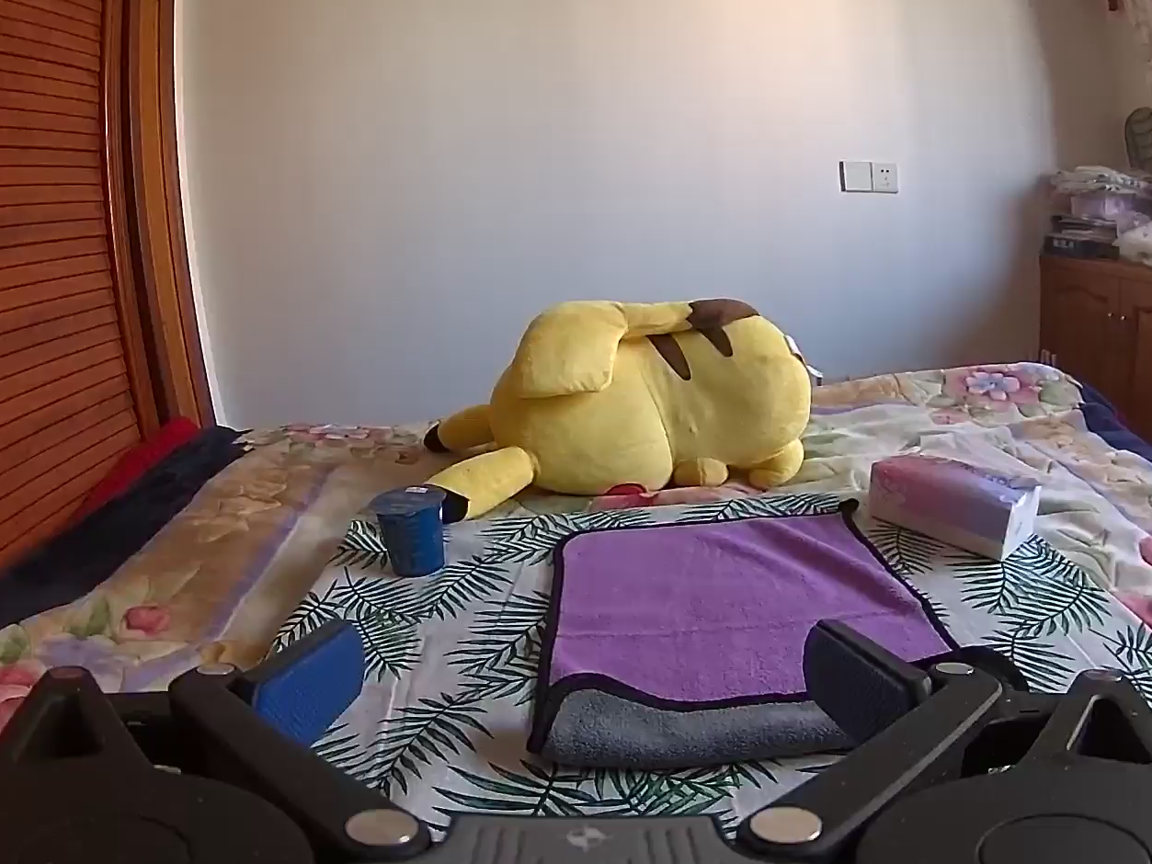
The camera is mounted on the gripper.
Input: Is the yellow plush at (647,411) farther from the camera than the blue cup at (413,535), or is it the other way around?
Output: yellow plush
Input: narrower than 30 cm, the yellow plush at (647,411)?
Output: Yes.
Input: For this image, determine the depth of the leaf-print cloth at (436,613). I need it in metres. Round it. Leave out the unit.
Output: 0.53
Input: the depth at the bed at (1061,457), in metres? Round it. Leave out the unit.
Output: 0.77
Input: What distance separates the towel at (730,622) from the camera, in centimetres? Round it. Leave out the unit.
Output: 48
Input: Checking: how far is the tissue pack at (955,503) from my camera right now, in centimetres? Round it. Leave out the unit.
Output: 55
